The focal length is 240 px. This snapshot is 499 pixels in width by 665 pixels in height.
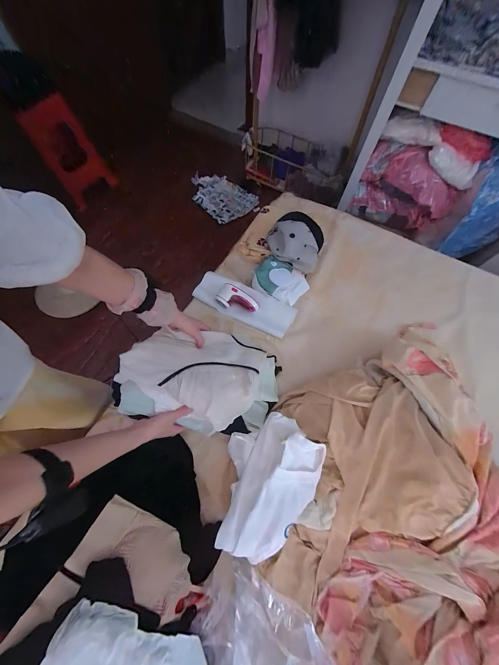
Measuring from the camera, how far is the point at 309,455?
495mm

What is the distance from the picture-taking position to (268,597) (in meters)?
0.449

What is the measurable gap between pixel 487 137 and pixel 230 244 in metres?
1.282

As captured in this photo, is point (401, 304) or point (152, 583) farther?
point (401, 304)

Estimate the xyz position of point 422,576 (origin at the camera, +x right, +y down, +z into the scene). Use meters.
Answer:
(0.300, 0.424, 0.411)

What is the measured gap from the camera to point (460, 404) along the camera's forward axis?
0.486 m

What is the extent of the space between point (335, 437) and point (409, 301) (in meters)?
0.565

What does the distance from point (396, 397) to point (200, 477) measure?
0.497 meters

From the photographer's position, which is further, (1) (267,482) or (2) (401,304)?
(2) (401,304)

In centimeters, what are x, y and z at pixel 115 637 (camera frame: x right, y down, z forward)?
(-19.0, 43.2, 33.4)

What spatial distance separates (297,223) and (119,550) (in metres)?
0.943

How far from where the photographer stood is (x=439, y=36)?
2.686 feet

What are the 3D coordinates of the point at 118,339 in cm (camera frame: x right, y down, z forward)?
(-71.5, 4.0, 129.2)

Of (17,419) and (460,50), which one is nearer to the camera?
(17,419)

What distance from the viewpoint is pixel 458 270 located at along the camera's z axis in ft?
2.795

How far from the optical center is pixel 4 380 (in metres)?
0.449

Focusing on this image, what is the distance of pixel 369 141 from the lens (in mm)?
1150

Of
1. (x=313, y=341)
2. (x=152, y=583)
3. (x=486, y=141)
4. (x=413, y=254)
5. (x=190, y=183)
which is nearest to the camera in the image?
(x=152, y=583)

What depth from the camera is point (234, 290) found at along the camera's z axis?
29.43 inches

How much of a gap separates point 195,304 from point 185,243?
0.985 m

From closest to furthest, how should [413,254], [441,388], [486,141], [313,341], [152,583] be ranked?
[152,583]
[441,388]
[313,341]
[413,254]
[486,141]

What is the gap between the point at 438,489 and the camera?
423 mm
